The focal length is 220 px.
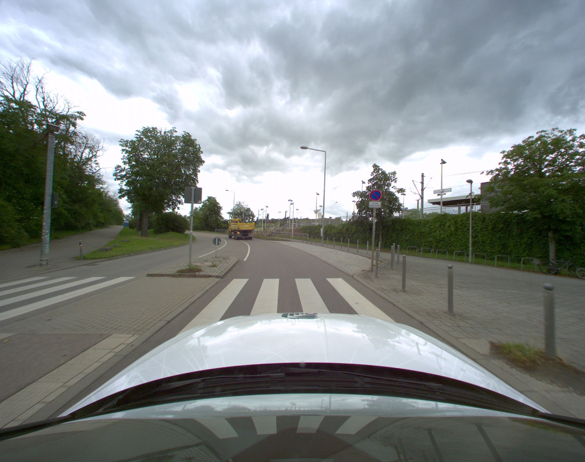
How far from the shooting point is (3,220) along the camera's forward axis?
41.8ft

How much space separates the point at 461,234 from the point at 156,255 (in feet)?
78.4

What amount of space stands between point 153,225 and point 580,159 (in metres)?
52.8

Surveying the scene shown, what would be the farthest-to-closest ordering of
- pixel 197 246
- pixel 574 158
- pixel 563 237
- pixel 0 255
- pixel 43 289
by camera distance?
1. pixel 197 246
2. pixel 563 237
3. pixel 574 158
4. pixel 0 255
5. pixel 43 289

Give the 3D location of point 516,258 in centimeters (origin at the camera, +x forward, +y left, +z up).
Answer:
(1630, -1639, -211)

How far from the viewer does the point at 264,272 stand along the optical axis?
818cm

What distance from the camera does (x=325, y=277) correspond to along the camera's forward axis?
713 cm

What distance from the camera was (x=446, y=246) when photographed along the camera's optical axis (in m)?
20.2

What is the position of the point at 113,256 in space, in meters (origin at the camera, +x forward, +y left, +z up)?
(11.65, 9.76, -1.40)

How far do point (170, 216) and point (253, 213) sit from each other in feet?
91.0

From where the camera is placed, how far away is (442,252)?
2049 centimetres

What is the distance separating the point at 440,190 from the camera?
2215 cm

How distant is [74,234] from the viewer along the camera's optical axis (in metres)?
28.0

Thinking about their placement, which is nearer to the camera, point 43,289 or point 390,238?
point 43,289

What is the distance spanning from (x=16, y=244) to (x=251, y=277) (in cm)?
1760

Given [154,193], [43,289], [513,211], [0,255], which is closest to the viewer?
[43,289]

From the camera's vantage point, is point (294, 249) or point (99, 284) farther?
point (294, 249)

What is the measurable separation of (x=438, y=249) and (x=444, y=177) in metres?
7.14

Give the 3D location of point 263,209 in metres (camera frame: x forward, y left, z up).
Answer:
(48.30, 7.41, 4.46)

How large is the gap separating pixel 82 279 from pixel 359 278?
8926mm

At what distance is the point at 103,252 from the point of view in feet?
41.0

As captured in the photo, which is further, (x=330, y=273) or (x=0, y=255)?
(x=0, y=255)

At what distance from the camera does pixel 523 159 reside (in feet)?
44.9
